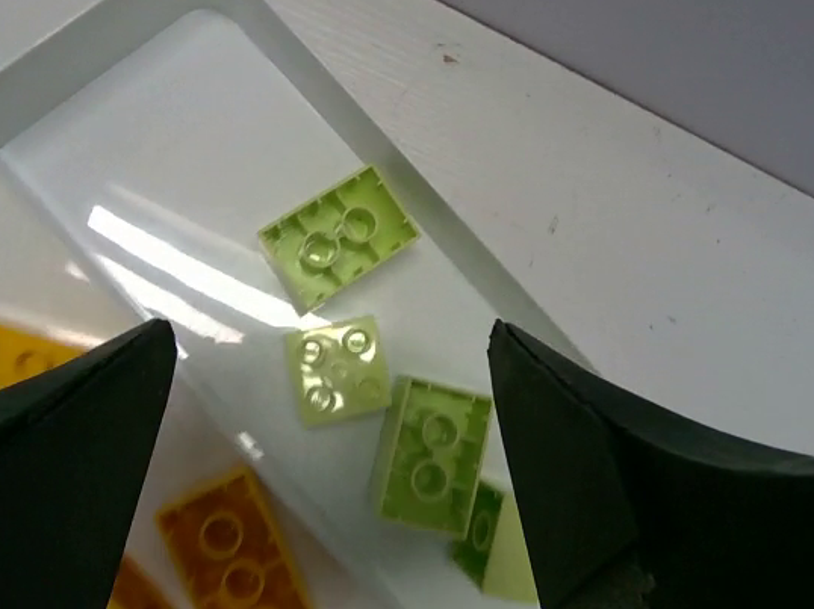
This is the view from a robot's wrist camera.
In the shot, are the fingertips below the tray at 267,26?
Yes.

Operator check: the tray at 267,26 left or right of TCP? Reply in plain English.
Relative to my fingers, the tray at 267,26 is on my left.

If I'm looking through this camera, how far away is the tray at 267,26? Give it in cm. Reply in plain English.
Looking through the camera, the tray at 267,26 is about 21.7 centimetres away.

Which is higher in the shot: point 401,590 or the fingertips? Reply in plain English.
The fingertips are higher in the shot.

